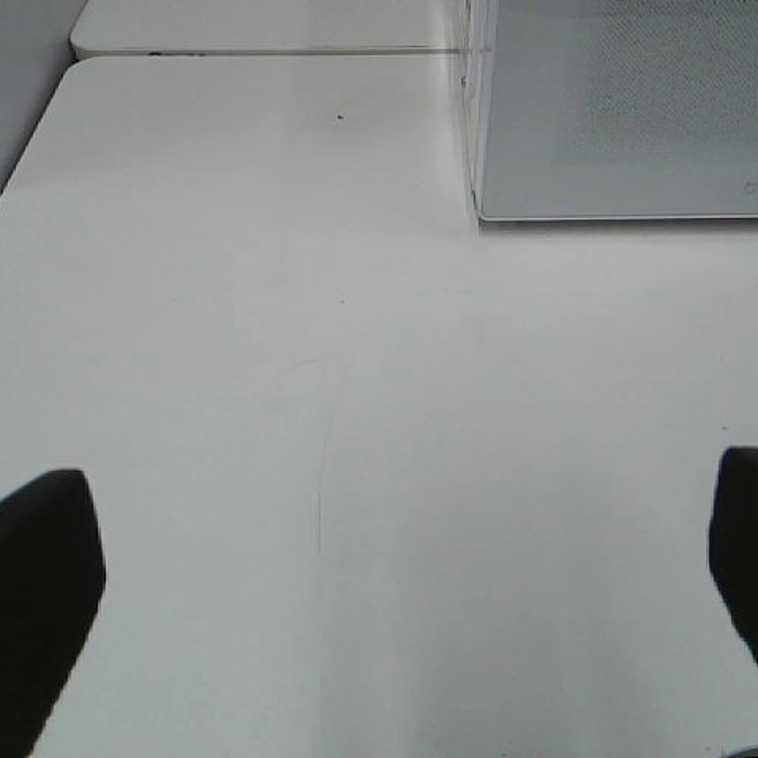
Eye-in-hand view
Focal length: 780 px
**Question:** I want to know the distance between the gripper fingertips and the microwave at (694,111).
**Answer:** ~42.8 centimeters

